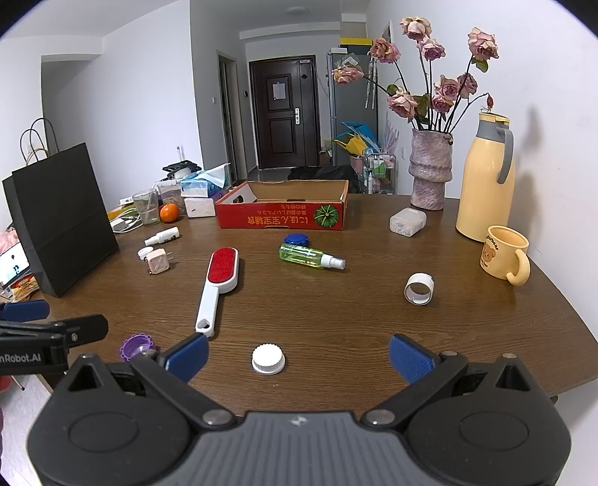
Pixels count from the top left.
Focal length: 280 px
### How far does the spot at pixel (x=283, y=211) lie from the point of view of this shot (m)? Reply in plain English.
From the viewpoint of this photo, the spot at pixel (x=283, y=211) is 0.65 m away.

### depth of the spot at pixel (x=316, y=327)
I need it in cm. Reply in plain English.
Along the camera's viewing axis, the spot at pixel (x=316, y=327) is 39 cm out.

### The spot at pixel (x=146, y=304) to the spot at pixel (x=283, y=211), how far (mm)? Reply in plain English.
The spot at pixel (x=146, y=304) and the spot at pixel (x=283, y=211) sit about 375 mm from each other.

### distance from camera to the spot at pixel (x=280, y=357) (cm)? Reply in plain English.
The spot at pixel (x=280, y=357) lies at roughly 32 cm from the camera.

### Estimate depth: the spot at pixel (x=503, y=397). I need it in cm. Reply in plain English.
In camera coordinates, the spot at pixel (x=503, y=397) has a depth of 5 cm.

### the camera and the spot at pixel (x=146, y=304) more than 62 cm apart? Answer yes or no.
No.

